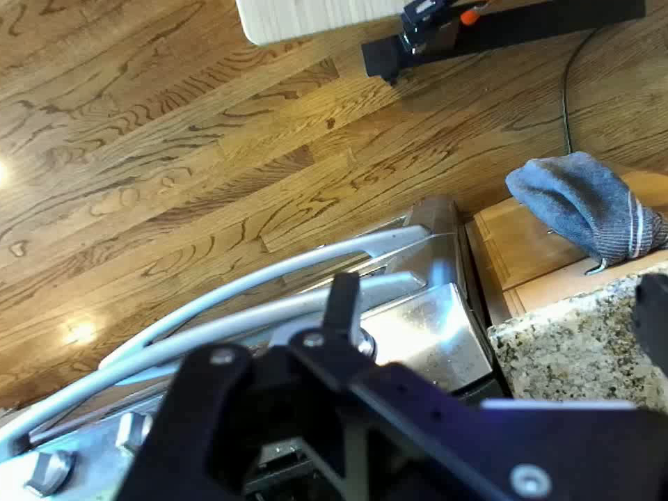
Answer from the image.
The straight-line distance between the granite counter located at (583, 348) and the hanging grey towel located at (583, 202) is 22 centimetres.
Edge to edge, the hanging grey towel located at (583, 202) spans 10 centimetres.
In terms of distance to the camera, between the granite counter located at (583, 348) and the hanging grey towel located at (583, 202) the larger belongs to the hanging grey towel.
